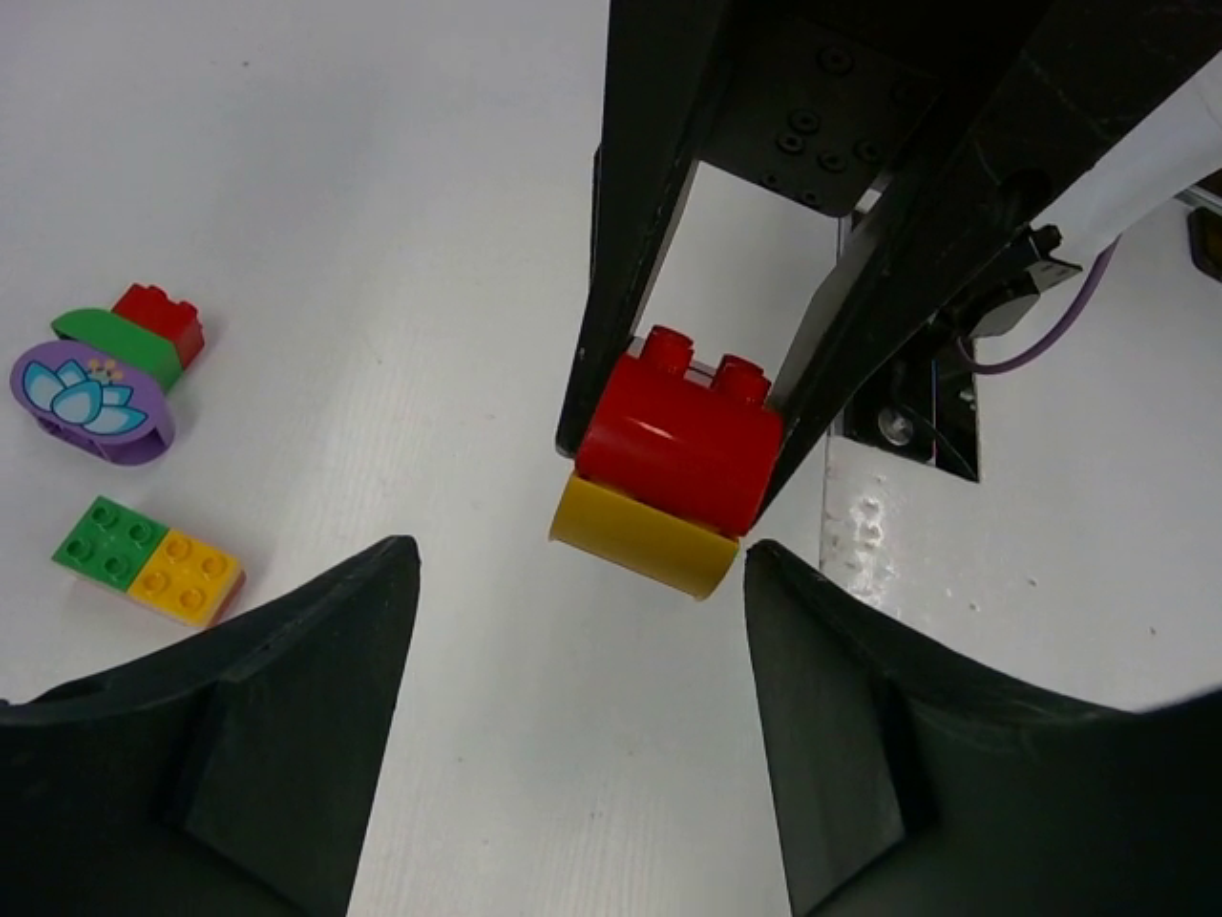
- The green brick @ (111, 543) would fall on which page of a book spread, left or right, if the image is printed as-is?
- left
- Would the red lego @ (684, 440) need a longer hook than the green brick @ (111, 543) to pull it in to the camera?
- no
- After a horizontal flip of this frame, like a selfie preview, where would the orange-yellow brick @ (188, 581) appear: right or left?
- right
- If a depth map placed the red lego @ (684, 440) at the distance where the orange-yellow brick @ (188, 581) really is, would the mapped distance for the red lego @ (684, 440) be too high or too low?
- too high
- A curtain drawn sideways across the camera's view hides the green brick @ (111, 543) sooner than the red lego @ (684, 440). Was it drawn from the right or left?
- left
